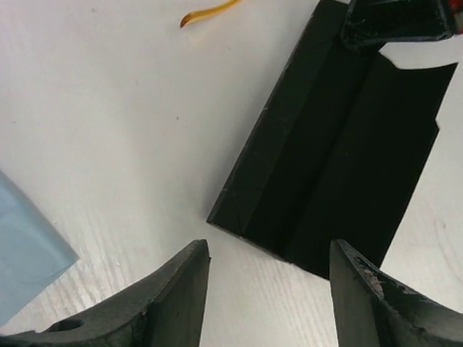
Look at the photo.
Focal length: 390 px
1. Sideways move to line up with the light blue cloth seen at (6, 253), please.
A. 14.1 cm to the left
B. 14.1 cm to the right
A
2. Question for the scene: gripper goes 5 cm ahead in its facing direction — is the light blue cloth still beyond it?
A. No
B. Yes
A
